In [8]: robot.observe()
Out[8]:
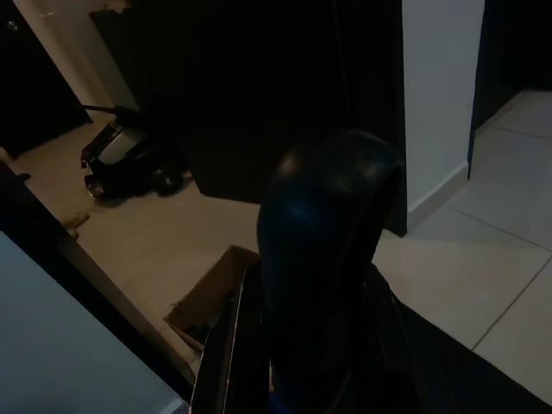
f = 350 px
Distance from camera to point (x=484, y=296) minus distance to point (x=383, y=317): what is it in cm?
83.1 centimeters
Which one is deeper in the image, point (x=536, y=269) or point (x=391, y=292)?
point (x=536, y=269)
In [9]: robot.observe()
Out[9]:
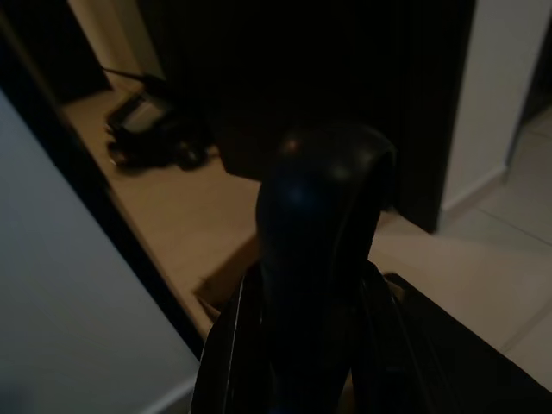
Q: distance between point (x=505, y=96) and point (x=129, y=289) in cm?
105.7 centimeters
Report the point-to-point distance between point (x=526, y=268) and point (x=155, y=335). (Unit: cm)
95.8 centimeters
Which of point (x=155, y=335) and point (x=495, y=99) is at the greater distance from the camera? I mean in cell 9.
point (x=495, y=99)
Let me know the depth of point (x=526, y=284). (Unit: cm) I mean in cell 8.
89.8 centimeters
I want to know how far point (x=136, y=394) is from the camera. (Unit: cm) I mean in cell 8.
74.6 centimeters
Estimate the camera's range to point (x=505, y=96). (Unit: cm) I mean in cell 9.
95.6 centimeters
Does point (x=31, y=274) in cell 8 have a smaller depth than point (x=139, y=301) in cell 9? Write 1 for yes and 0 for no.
1
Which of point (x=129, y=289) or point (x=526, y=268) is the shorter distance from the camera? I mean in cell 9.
point (x=129, y=289)
